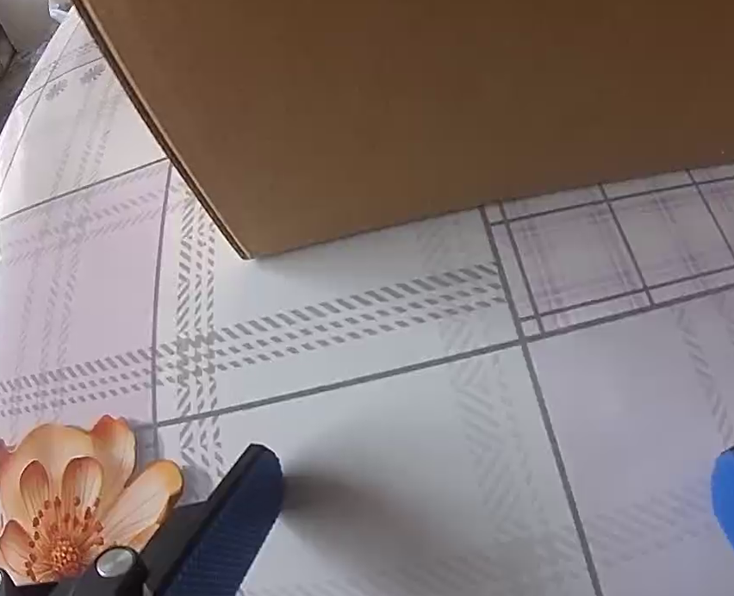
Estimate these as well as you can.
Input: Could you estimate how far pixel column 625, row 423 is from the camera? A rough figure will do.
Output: 11 cm
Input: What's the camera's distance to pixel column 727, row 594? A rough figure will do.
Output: 8 cm
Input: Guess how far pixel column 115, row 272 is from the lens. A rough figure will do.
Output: 16 cm
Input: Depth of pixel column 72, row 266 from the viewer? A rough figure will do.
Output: 17 cm
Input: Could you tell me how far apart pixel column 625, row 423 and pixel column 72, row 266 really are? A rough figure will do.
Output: 18 cm
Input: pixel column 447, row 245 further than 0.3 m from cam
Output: no
